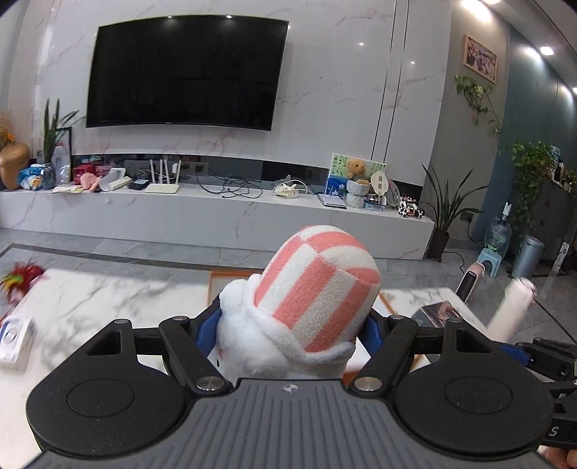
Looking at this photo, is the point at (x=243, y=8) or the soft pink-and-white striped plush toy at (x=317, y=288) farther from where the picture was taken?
point at (x=243, y=8)
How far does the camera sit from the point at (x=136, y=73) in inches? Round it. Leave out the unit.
45
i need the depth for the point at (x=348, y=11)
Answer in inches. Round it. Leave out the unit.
51
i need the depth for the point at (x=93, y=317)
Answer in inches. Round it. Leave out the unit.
15
